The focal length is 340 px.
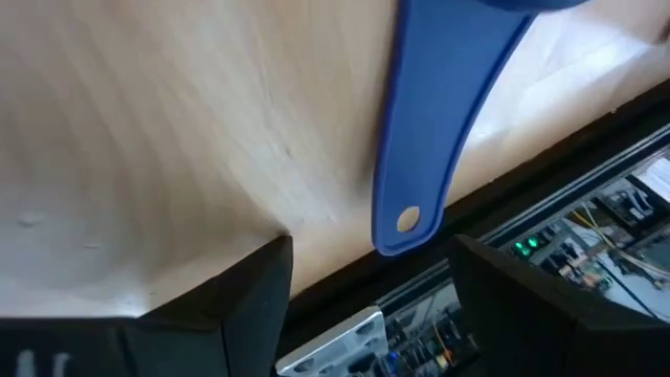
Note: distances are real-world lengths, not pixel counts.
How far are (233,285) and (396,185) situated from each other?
0.06 metres

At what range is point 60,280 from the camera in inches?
2.78

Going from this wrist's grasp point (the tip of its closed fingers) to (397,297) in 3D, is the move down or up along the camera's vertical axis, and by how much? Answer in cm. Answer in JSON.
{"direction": "down", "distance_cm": 3.1}

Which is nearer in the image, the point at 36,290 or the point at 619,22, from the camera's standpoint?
the point at 36,290

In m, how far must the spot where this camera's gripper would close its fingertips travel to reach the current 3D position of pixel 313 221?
0.02

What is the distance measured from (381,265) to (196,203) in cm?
9.6

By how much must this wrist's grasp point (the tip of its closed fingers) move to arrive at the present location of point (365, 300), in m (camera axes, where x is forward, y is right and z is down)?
(0.037, 0.002, 0.029)

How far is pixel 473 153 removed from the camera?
0.12m

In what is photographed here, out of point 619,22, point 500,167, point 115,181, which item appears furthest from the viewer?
point 500,167

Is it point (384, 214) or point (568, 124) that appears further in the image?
point (568, 124)

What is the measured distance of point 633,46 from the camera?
12.3 cm

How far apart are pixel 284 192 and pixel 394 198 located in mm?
39

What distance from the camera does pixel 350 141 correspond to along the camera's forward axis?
8.4 cm

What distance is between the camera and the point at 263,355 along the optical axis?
3.11 inches

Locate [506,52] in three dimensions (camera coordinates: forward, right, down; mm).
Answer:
(86, 44, -35)

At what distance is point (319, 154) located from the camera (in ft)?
0.27

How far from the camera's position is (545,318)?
0.208ft

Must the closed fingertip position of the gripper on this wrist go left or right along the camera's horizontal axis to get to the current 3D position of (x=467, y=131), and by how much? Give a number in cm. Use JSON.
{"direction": "right", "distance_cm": 3.0}

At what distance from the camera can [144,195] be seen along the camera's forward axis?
0.07 meters

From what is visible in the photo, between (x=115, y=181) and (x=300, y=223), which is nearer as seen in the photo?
(x=115, y=181)

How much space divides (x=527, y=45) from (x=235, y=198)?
8.6 centimetres

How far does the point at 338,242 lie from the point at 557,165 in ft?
0.38

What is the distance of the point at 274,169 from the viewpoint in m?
0.08

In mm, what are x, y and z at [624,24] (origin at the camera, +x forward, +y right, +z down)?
(107, 92, -52)

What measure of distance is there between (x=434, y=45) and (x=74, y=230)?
0.267 ft

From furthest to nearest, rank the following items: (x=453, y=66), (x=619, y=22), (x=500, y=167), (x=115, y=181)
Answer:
(x=500, y=167) > (x=619, y=22) > (x=453, y=66) > (x=115, y=181)

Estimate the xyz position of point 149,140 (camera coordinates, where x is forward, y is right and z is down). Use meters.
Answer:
(0.057, -0.032, -0.008)
